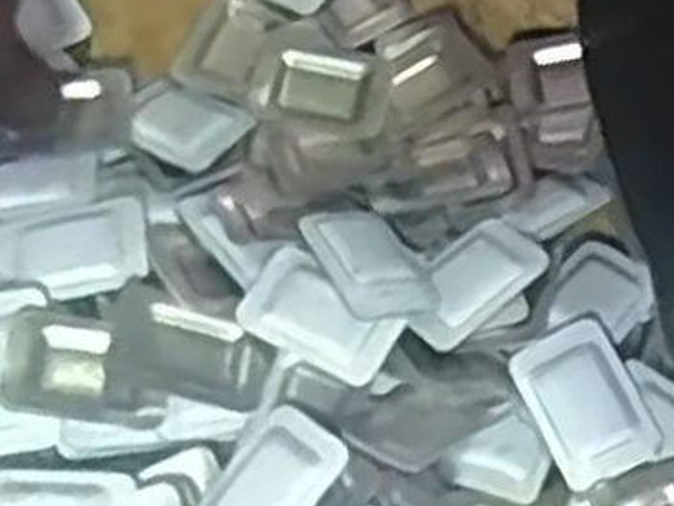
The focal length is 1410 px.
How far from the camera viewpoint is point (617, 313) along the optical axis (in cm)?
37.0

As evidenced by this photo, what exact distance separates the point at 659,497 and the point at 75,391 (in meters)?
0.146

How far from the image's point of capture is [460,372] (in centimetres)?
36.1

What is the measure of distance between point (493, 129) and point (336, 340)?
0.089 meters

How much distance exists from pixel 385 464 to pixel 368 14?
14.8 centimetres

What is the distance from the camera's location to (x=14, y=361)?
353mm

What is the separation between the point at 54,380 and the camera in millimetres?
352

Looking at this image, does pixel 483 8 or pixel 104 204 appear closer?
pixel 104 204

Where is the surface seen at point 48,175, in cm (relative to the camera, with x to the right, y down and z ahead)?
(-7.7, -2.1, 38.6)

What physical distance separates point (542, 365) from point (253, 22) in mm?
139

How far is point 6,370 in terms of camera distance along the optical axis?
13.88 inches

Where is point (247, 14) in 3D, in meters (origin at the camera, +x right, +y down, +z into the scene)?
(-0.026, -0.071, 0.421)

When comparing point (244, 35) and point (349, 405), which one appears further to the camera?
point (244, 35)

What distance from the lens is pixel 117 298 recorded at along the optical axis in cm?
36.1

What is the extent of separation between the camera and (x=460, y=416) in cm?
36.0

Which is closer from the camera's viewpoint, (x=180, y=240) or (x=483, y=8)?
(x=180, y=240)

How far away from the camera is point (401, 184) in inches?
15.51

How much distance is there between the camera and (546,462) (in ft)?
1.166

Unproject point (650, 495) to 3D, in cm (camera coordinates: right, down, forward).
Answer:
(7.7, 6.0, 34.5)

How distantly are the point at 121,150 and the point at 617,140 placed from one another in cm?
14.5

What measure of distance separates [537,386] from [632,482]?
34mm
